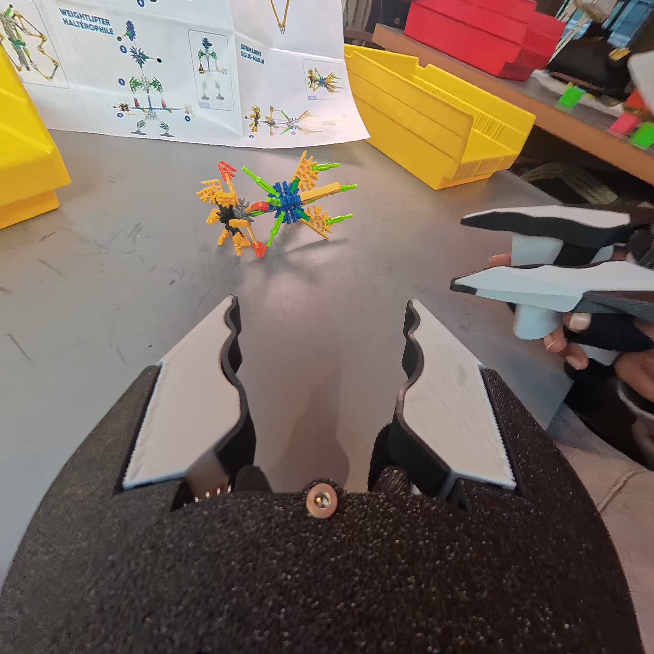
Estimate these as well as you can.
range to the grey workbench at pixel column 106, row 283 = 20 cm
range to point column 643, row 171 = 45 cm
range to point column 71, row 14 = 29 cm
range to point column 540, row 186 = 87 cm
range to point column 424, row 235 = 35 cm
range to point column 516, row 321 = 19 cm
